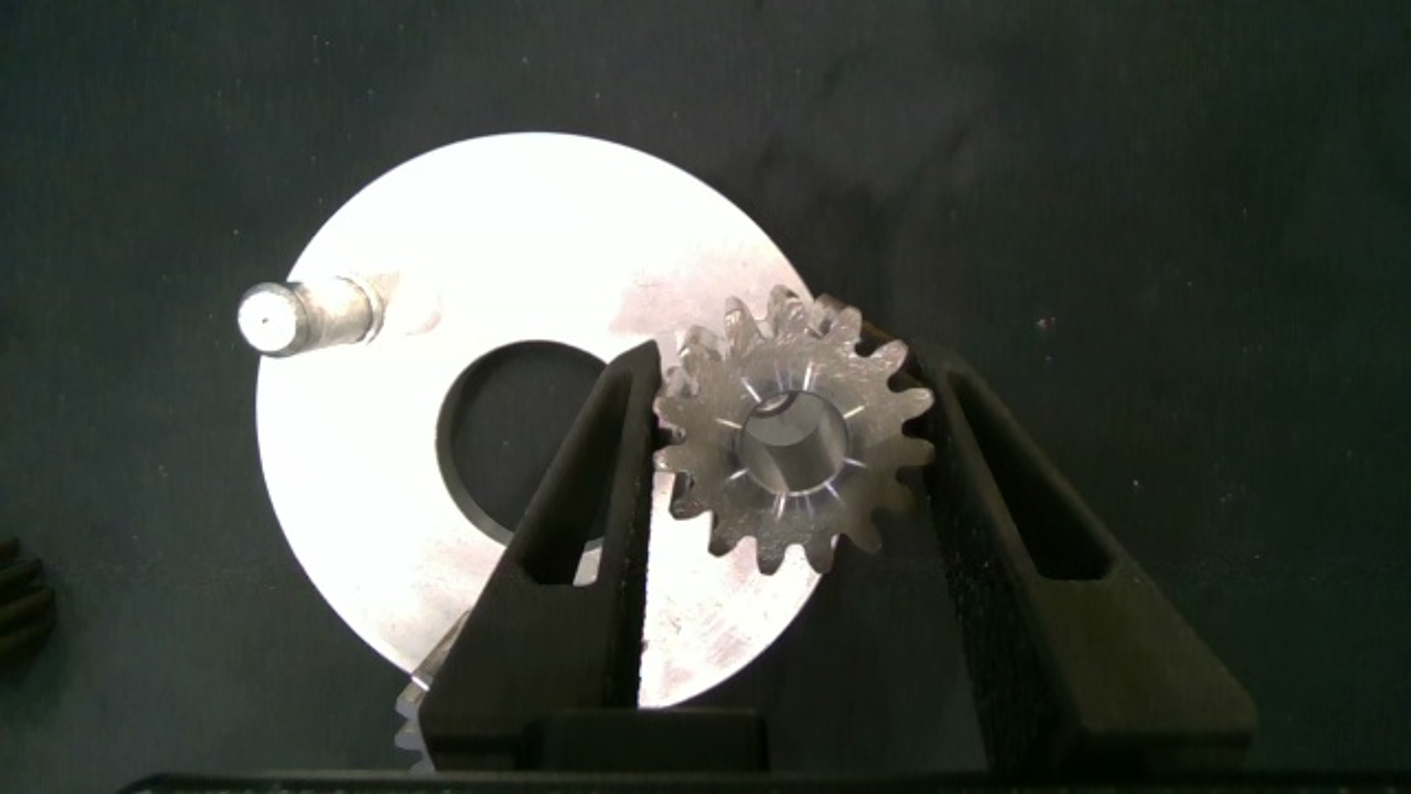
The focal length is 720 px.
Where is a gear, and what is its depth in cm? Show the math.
Pixel: (781, 411)
Edge pixels: (666, 382), (894, 476)
Size in the image = sqrt((894 - 666)^2 + (476 - 382)^2) = 247 px
Actual size ≈ 3.5 cm
Depth = focal length * actual size / size in the image = 720 * 3.5 / 247 = 10.2 cm
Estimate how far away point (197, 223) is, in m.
0.168
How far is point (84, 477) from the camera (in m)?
0.184
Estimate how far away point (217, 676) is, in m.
0.193
